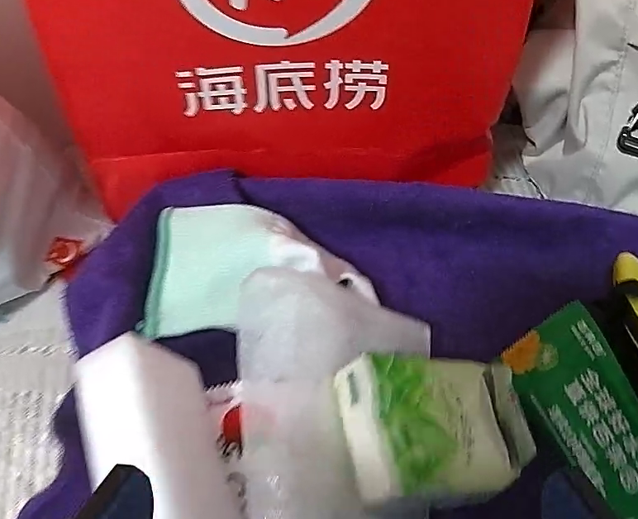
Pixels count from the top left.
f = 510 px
Can you tell how far the green sachet at column 604, row 417 is from the camera? In millimetres, please. Leave out the unit. 186
Work out how far the point at column 409, row 296 is from the white sponge block at column 149, row 417. In millimetres, please. Leave out the unit. 147
Compute the norm of the vector from the purple towel at column 439, row 245 to the mint cloth at column 199, row 260. In millimetres, please. Leave out the unit. 128
which one closer to camera, the mint cloth at column 199, row 260 or the purple towel at column 439, row 245? mint cloth
Range to the white sponge block at column 149, row 417? In millimetres, please. Leave out the unit. 159
Looking at this photo, is the point at column 155, row 359 farther from the camera than the point at column 126, row 297? Nope
Please tell me the depth of the green-white tissue pack at column 423, row 426 as seen from the camera. In millimetres, please. Leave out the unit. 167
